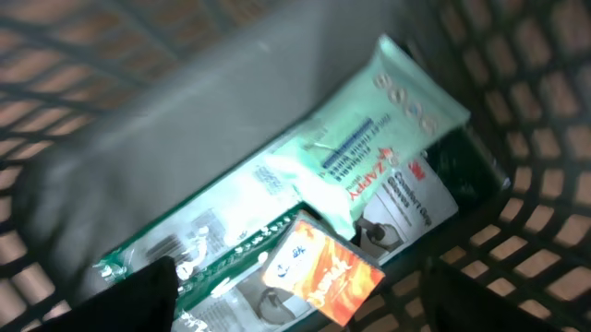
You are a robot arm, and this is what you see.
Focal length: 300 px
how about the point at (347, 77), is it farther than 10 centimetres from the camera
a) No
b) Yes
b) Yes
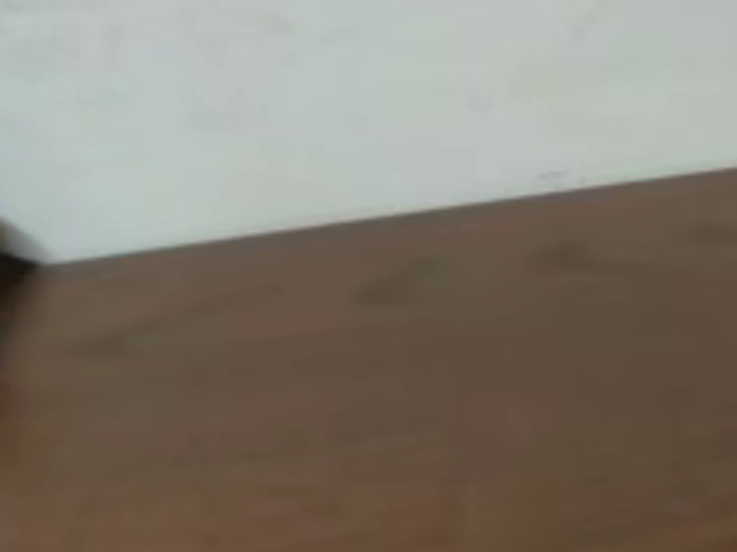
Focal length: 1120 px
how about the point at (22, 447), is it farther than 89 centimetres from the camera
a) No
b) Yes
a) No
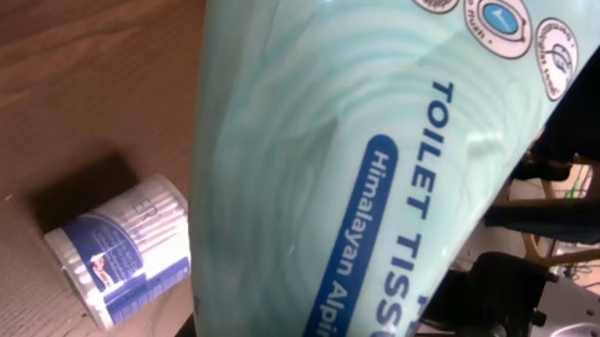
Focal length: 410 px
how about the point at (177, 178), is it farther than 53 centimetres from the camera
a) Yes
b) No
b) No
